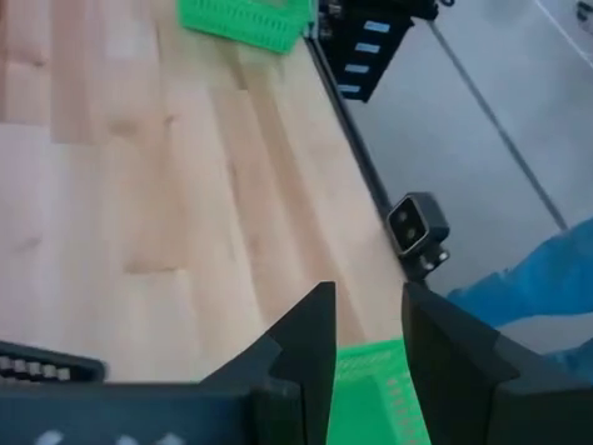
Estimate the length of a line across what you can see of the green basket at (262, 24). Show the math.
Actual size ≈ 13.8 cm
Edges: (183, 26), (304, 26)
Apparent size = 304 - 183 = 121 px
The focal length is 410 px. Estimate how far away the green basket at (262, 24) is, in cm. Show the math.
Distance from the camera = focal length × actual size / apparent size = 410 × 13.8 / 121 = 46.8 cm
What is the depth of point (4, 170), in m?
0.29
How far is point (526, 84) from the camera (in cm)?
272.6
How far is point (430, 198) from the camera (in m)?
0.37
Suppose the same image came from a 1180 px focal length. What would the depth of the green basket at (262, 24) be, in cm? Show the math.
Distance from the camera = focal length × actual size / apparent size = 1180 × 13.8 / 121 = 134.6 cm
